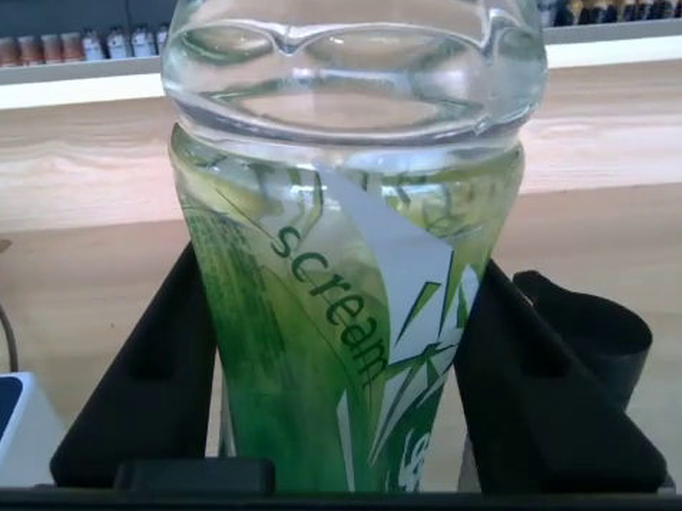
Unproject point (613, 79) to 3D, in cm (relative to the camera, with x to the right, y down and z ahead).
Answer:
(27.1, -17.6, 49.7)

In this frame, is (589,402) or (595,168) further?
(595,168)

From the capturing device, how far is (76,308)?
1.247 feet

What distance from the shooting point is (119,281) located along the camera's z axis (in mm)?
417

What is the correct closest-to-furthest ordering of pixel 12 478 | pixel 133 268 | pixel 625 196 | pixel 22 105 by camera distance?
pixel 12 478
pixel 22 105
pixel 133 268
pixel 625 196

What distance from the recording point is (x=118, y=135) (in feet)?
1.544

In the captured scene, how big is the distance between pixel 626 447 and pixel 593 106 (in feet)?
1.714

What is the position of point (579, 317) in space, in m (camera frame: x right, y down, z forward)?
(0.070, 0.018, 0.146)

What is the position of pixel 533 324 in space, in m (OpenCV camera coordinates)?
(0.036, 0.013, 0.093)

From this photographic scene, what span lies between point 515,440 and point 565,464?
0.011m

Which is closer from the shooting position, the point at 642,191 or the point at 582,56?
the point at 582,56

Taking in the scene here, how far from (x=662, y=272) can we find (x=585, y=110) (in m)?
0.188

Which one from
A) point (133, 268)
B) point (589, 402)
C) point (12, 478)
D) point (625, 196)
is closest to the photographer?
point (589, 402)

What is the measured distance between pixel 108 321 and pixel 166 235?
14.7 centimetres

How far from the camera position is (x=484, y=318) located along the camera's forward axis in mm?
99

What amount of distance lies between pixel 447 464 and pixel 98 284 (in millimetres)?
330

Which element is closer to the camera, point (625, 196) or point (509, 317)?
point (509, 317)

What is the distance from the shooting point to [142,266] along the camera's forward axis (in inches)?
17.26

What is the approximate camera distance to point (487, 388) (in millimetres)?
92

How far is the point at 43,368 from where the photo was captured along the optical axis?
0.319 meters

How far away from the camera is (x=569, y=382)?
0.267 feet

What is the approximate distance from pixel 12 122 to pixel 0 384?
353mm

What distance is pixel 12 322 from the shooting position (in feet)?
1.197
